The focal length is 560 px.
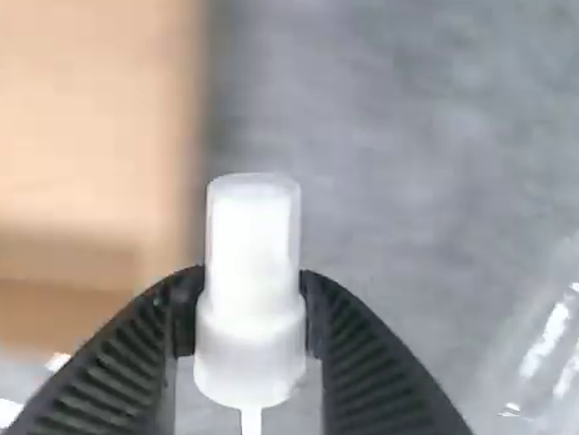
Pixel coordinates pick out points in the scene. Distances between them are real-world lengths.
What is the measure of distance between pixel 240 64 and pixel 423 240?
91 millimetres

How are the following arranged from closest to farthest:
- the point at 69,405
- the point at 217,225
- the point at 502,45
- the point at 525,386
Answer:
1. the point at 69,405
2. the point at 217,225
3. the point at 502,45
4. the point at 525,386

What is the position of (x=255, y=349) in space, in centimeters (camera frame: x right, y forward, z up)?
(-0.7, 11.5, -2.7)

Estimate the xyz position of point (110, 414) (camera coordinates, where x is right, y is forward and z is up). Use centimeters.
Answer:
(-2.7, 8.5, -2.9)

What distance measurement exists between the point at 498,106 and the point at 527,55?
0.02 m

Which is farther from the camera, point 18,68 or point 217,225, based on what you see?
point 18,68

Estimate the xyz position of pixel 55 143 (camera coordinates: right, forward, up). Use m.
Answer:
(-0.085, 0.204, 0.027)

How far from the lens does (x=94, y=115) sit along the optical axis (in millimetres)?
201

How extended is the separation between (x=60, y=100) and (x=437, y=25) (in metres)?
0.13

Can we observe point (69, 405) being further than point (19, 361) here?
No

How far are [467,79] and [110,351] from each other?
14.6cm

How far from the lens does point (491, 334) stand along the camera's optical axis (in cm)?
22.1

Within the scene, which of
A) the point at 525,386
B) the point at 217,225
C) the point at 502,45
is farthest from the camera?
the point at 525,386

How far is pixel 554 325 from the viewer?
0.22 m

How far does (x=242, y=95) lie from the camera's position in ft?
0.62

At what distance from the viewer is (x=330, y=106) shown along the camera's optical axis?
19.1cm

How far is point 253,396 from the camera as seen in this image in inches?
4.71

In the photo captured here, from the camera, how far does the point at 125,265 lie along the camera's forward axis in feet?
0.70

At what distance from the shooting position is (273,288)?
0.372 ft

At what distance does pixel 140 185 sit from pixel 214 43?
0.06 m

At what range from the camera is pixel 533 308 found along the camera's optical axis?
0.22 m

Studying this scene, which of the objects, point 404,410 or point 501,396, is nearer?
point 404,410

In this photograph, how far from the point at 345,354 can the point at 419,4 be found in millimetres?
126
